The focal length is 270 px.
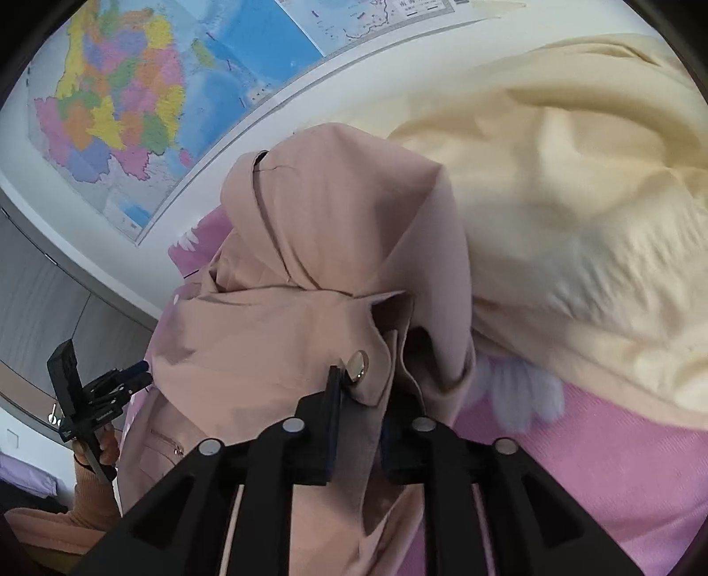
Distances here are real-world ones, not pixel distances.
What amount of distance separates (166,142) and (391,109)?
12.77 inches

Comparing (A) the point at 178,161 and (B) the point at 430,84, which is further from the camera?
(A) the point at 178,161

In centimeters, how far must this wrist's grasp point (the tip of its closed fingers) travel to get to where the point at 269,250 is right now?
12.0

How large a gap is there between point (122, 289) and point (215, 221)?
50.85 inches

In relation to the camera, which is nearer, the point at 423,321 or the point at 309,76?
the point at 423,321

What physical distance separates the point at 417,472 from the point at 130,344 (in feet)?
5.59

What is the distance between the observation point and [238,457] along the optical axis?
65 millimetres

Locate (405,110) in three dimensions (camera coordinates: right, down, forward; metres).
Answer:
(0.045, -0.166, 0.195)

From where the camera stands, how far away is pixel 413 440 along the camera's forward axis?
0.237ft

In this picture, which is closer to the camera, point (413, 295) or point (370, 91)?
point (413, 295)

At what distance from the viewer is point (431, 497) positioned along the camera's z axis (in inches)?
1.94

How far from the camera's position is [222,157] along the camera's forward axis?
29.7cm

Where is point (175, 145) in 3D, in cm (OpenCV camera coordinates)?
(-25.8, -22.3, 28.4)

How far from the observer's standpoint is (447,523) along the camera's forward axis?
4.0 centimetres

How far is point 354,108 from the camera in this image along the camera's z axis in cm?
20.8

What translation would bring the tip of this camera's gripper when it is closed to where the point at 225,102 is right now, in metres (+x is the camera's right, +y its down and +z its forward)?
(-0.143, -0.255, 0.090)

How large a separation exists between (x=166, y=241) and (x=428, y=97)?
0.66 meters

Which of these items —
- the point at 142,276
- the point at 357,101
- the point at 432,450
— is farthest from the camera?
the point at 142,276

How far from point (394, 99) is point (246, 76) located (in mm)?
151

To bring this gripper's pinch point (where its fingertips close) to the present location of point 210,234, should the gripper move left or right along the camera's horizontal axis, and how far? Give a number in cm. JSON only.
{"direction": "left", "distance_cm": 24.8}

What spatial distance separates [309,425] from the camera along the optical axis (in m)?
0.08

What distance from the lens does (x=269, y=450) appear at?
6.4 cm

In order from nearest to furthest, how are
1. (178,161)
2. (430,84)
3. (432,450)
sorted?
(432,450)
(430,84)
(178,161)

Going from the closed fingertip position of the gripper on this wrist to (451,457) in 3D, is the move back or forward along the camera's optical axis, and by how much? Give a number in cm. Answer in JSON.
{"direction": "back", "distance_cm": 6.9}

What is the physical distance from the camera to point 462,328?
103 mm

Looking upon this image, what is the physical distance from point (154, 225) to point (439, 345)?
0.68 meters

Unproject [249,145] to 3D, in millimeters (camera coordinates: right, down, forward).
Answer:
(-126, -185, 272)
